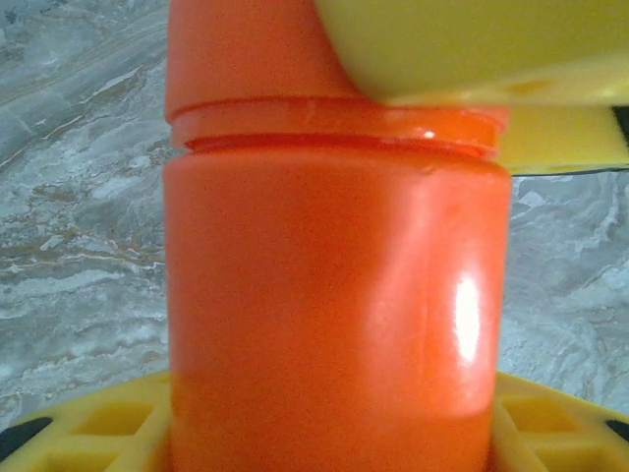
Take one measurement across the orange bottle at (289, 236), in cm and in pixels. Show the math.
True size ≈ 5.2 cm
Endpoints: (166, 236), (506, 236)
Size in pixels = 506 - 166 = 340 px
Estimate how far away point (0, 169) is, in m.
0.299
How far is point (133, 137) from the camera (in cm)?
34.0
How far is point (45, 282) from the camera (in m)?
0.273
